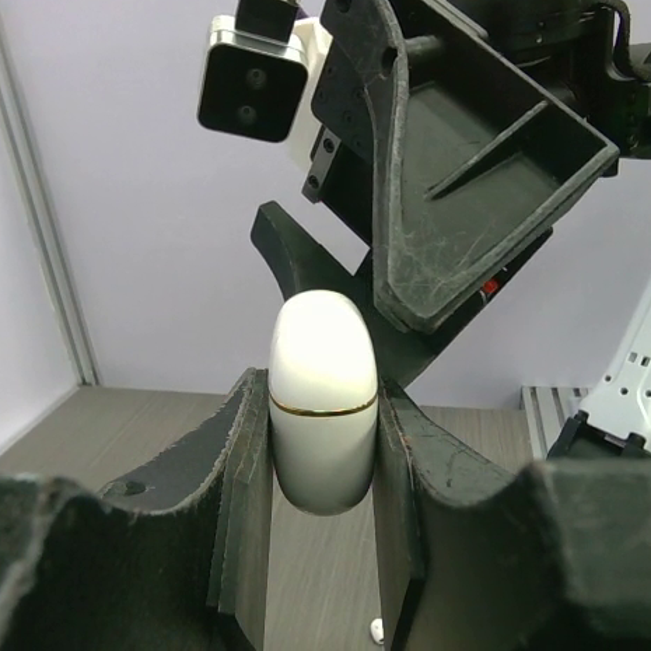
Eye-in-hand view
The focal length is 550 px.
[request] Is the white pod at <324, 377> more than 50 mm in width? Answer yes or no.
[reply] no
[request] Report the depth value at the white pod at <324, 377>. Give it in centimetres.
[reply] Its depth is about 10.5 cm.
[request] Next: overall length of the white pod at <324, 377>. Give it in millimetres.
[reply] Somewhere around 48 mm.
